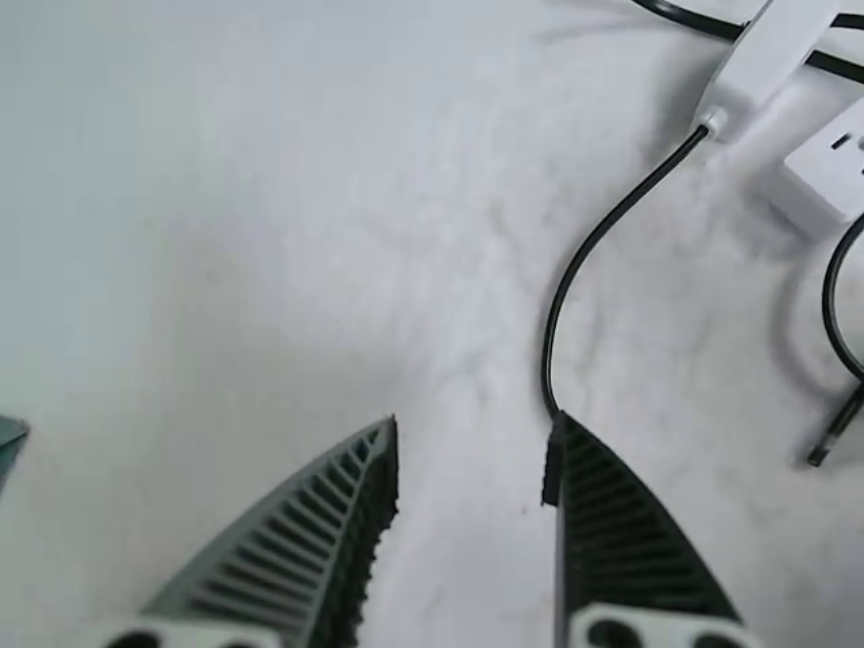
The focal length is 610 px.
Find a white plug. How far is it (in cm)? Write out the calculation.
Position in the image: (778, 41)
Endpoints: (738, 39), (788, 77)
Apparent span = √((788 − 738)² + (77 − 39)²) = 63 px
True span ≈ 2.0 cm
Distance from the camera = focal length × true span / apparent span = 610 × 2.0 / 63 = 19.4 cm
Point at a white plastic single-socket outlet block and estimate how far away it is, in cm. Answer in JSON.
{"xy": [817, 185], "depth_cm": 18.7}
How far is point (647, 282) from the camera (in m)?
0.207
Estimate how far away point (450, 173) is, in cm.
23.2
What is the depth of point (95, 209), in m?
0.250
